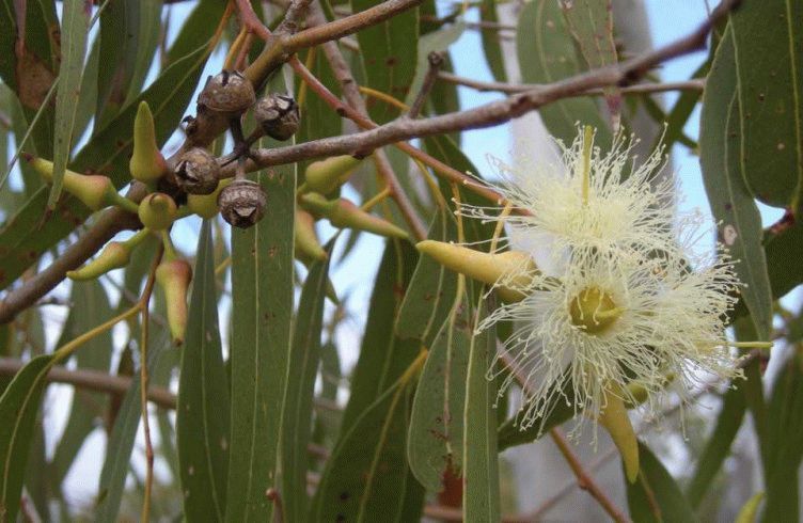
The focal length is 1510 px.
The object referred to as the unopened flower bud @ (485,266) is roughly 1.8 centimeters long.
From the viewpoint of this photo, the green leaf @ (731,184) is 24.8 centimeters away.
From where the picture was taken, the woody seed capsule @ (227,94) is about 22.5 centimeters away.
